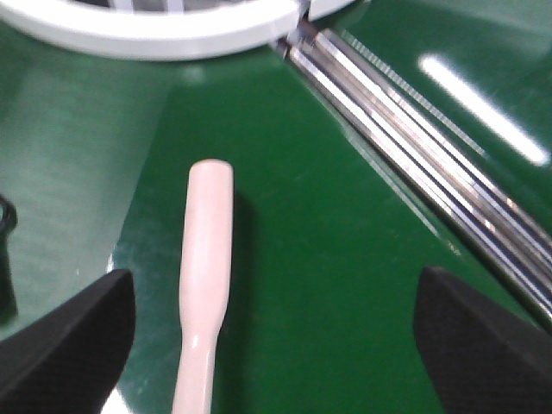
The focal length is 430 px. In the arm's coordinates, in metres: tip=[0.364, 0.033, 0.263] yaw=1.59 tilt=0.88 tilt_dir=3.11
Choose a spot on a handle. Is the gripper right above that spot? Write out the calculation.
Handle: at (208, 219)
Where the gripper would land: (248, 387)
Error right in the image: about -0.039 m
Error up in the image: about 0.118 m
Image right, in the arm's axes = (cos(yaw), sin(yaw)) = (cos(1.59), sin(1.59)) = (-0.019, 1.000)
Image up, in the arm's axes = (-sin(yaw), cos(yaw)) = (-1.000, -0.019)
Move = error right * image right + error up * image up = -0.039 * (-0.019, 1.000) + 0.118 * (-1.000, -0.019) = (-0.117, -0.041) m
Target = tip + move = (0.364, 0.033) + (-0.117, -0.041) = (0.247, -0.008) m
Distance to move = sqrt((-0.117)^2 + (-0.041)^2) = 0.124 m
Lined up (within 0.02 m)? 0.124 >= 0.02, so no
